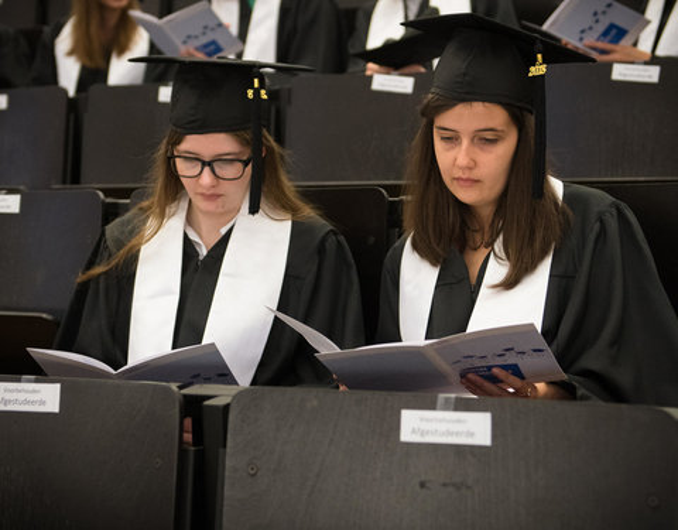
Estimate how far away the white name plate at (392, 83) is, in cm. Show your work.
Opposite edges: (371, 82), (414, 86)
True span ~ 18.0 cm
Span in the image = sqrt((414 - 371)**2 + (86 - 82)**2) = 43 px
Focal length ~ 890 px
Depth = focal length * true span / span in the image = 890 * 18.0 / 43 = 372.6 cm
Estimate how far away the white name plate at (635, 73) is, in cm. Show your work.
Opposite edges: (611, 71), (660, 74)
True span ~ 18.3 cm
Span in the image = sqrt((660 - 611)**2 + (74 - 71)**2) = 49 px
Depth = focal length * true span / span in the image = 890 * 18.3 / 49 = 332.4 cm
